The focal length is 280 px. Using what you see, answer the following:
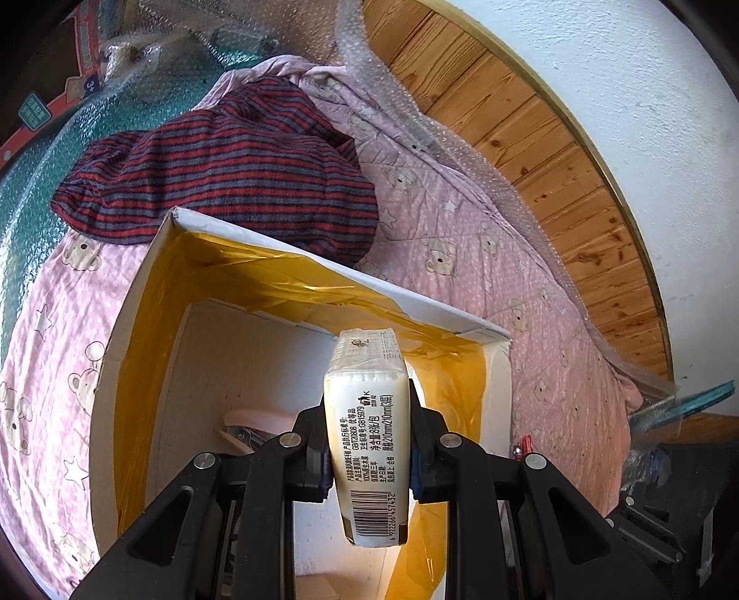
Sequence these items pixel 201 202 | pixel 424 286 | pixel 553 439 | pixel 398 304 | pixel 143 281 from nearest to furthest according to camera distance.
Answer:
pixel 143 281 < pixel 398 304 < pixel 201 202 < pixel 424 286 < pixel 553 439

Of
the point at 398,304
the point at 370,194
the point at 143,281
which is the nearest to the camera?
the point at 143,281

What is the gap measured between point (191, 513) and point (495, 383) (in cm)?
19.6

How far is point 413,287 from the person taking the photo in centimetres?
32.1

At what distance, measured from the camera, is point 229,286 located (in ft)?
0.557

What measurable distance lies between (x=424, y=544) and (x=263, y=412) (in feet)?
0.588

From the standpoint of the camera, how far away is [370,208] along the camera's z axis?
0.243 metres

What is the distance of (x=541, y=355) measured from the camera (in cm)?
42.5

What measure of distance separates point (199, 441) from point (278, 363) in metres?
0.094

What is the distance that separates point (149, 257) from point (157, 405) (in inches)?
4.83

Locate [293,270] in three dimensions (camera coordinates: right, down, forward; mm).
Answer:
(-38, -21, 138)

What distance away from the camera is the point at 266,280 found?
152 mm

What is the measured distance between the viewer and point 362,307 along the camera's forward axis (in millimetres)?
173

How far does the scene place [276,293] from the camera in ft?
0.547

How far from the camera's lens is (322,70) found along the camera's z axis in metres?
0.302

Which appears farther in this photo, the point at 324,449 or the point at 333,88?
the point at 333,88

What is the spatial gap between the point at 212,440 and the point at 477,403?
0.208 m

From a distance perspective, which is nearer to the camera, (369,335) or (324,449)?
(324,449)

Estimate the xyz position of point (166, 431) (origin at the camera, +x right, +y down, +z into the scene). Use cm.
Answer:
(-15.7, 9.1, 16.3)

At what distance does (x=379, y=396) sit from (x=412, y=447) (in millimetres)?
25

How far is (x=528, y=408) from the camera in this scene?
0.371m

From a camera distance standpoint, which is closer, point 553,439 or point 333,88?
point 333,88

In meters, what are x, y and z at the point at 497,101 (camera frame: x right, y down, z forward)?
(0.186, -0.306, 0.295)
